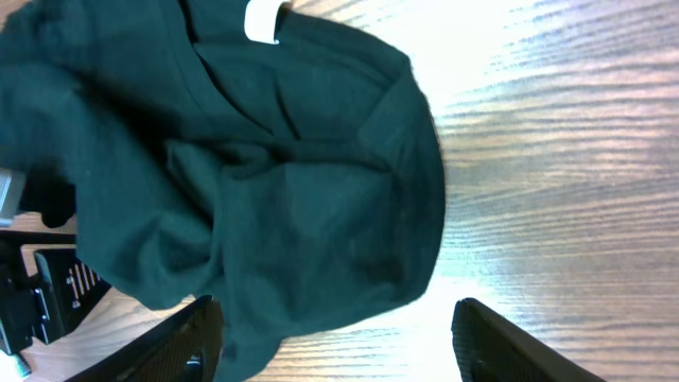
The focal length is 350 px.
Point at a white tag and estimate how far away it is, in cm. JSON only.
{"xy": [262, 27], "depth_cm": 22.5}
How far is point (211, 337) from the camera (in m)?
0.089
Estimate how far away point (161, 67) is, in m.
0.274
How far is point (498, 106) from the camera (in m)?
0.212
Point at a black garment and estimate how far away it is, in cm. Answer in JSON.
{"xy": [244, 150], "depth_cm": 25.2}
